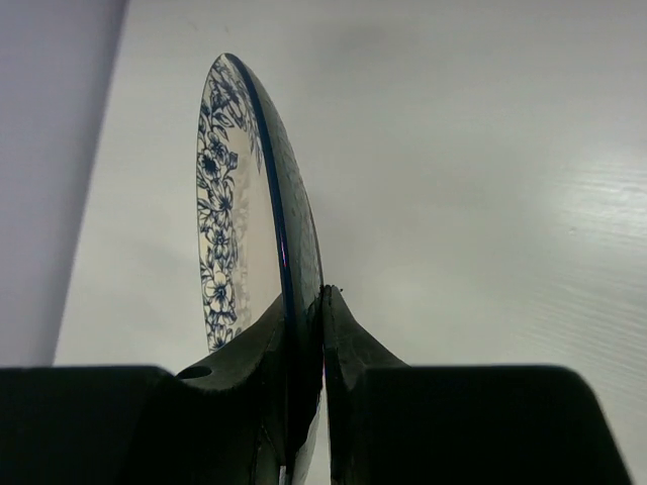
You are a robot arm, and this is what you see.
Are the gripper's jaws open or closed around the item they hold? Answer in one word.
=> Closed
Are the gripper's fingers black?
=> Yes, the gripper's fingers are black.
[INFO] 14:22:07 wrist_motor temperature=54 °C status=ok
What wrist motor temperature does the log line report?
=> 54 °C
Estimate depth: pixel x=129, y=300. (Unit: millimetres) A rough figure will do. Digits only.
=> 472
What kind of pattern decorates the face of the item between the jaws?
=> Dark blue flowers and leaves
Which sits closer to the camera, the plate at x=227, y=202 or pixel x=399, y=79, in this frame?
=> plate at x=227, y=202
